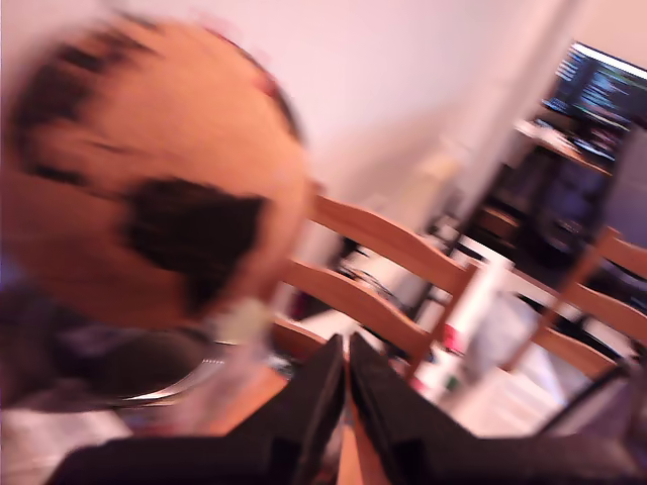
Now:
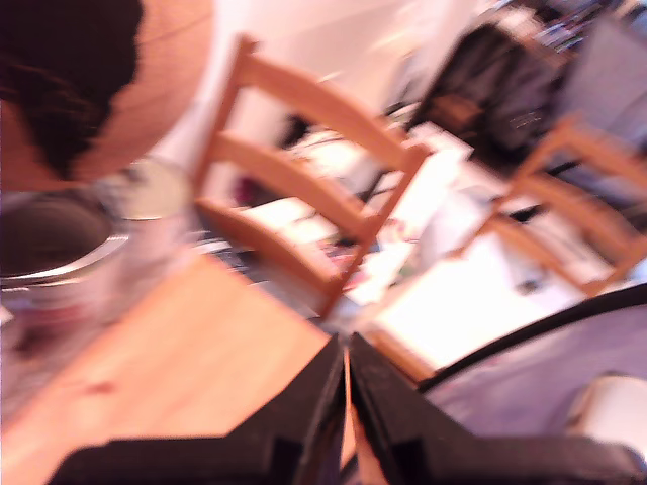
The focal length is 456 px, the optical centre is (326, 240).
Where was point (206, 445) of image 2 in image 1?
on the gripper
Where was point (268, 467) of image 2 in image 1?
on the gripper
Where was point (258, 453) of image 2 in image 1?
on the gripper
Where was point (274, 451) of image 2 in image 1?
on the gripper
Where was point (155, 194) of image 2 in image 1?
[239, 321]
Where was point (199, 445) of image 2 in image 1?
on the gripper
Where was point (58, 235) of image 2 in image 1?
[166, 360]
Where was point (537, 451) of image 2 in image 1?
on the gripper
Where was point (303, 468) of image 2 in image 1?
on the gripper
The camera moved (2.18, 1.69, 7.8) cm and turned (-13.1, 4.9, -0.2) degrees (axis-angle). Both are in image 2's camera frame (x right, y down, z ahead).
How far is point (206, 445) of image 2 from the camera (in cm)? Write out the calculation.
Same point in image 1: it moves with the camera, so can't triangulate
Depth by eye ≈ 5.8 cm
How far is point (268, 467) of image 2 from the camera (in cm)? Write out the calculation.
Same point in image 1: it moves with the camera, so can't triangulate
Depth by eye ≈ 5.4 cm
